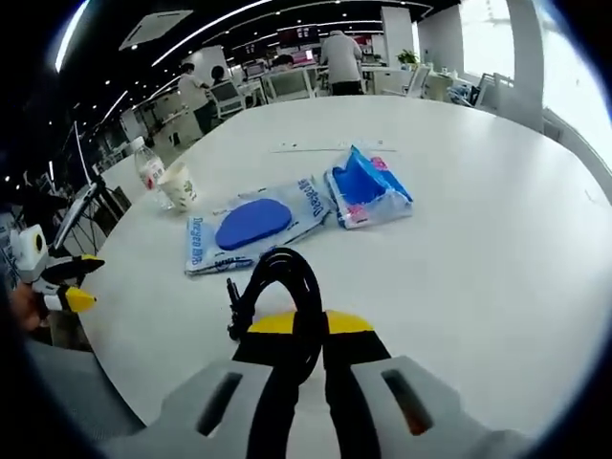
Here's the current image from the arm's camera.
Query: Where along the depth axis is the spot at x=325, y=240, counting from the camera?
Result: Approximately 0.240 metres
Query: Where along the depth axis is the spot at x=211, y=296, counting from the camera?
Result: Approximately 0.209 metres
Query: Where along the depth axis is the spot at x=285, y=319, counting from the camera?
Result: Approximately 0.095 metres
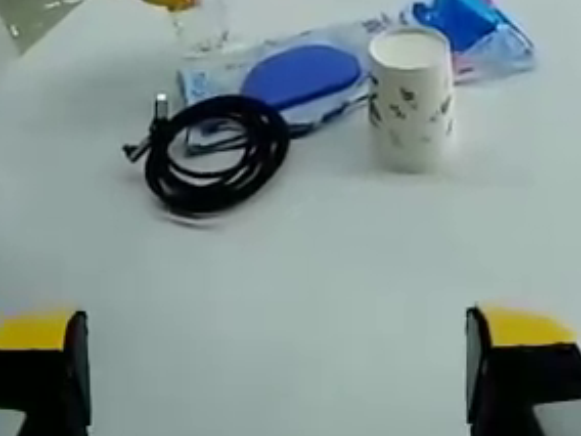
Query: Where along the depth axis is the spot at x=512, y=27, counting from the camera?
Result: Approximately 0.298 metres
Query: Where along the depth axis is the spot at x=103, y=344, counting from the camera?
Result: Approximately 0.253 metres
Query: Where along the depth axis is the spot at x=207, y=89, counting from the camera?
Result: Approximately 0.377 metres
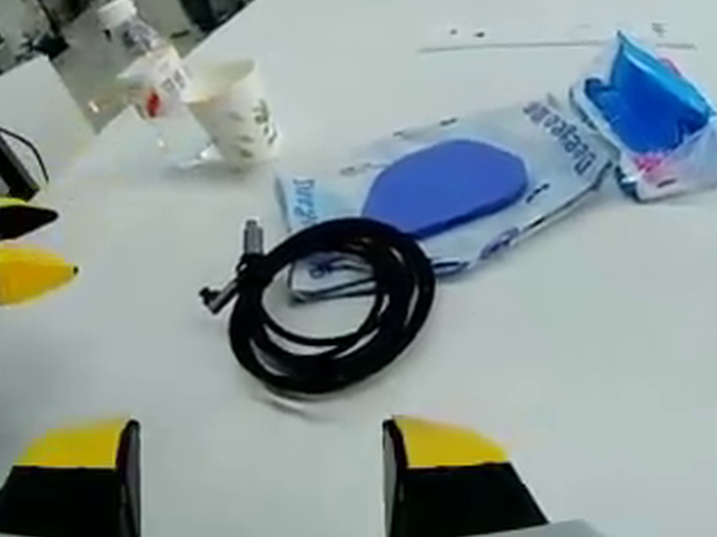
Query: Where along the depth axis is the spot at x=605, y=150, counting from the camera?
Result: Approximately 0.263 metres
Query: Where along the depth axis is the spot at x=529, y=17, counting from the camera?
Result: Approximately 0.458 metres
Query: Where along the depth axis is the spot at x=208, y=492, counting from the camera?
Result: Approximately 0.214 metres
